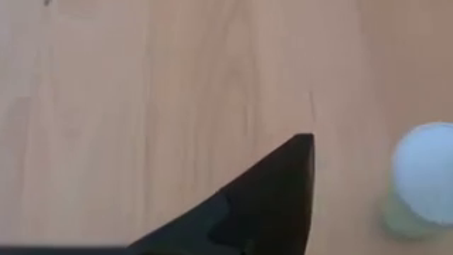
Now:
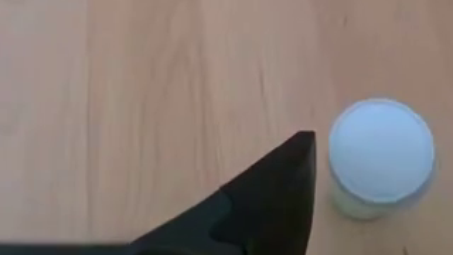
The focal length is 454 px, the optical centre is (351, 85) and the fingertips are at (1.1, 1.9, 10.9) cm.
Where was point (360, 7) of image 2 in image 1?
[405, 28]
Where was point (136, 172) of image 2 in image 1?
[190, 183]
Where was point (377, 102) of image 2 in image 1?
[437, 126]
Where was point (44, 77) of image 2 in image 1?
[107, 88]
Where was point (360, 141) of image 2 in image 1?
[420, 161]
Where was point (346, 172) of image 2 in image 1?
[406, 192]
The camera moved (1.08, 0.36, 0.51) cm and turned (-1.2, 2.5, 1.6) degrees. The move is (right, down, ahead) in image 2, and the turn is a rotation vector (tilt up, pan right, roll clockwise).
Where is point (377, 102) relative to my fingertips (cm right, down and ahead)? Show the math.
Same point in image 1: (437, 126)
Lens distortion: small
Corrected for the turn = (437, 126) rotated by (1.2, -2.5, -1.6) degrees = (417, 114)
Shift in x = 417 − 377 = 40 px
Pixels from centre = 417 − 351 = 66 px
Depth = (focal length × move right − pixels from centre × move ahead) ÷ shift = (454 × 1.08 − 66 × 0.51) ÷ 40 = (490.32 − 33.66) ÷ 40 = 456.66 ÷ 40 = 11.4 cm
Right of the camera = (x − centre x) × depth ÷ focal length = (377 − 351) × 11.4 ÷ 454 = 0.7 cm
Down from the camera = (y − centre y) × depth ÷ focal length = (102 − 85) × 11.4 ÷ 454 = 0.4 cm
From the fingertips = (right, down, depth) − fingertips = (0.7, 0.4, 11.4) − (1.1, 1.9, 10.9) = (-0.4, -1.5, 0.5) cm
Between the fingers? maybe
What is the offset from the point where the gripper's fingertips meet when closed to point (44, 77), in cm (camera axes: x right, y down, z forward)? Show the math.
Same point in image 1: (107, 88)
Lens distortion: small
Corrected for the turn = (107, 88) rotated by (1.2, -2.5, -1.6) degrees = (81, 86)
Shift in x = 81 − 44 = 37 px
Pixels from centre = 81 − 351 = -270 px
Depth = (focal length × move right − pixels from centre × move ahead) ÷ shift = (454 × 1.08 − (-270) × 0.51) ÷ 37 = (490.32 − (-137.7)) ÷ 37 = 628.02 ÷ 37 = 17.0 cm
Right of the camera = (x − centre x) × depth ÷ focal length = (44 − 351) × 17.0 ÷ 454 = -11.5 cm
Down from the camera = (y − centre y) × depth ÷ focal length = (77 − 85) × 17.0 ÷ 454 = -0.3 cm
From the fingertips = (right, down, depth) − fingertips = (-11.5, -0.3, 17.0) − (1.1, 1.9, 10.9) = (-12.6, -2.2, 6.1) cm
Between the fingers? no
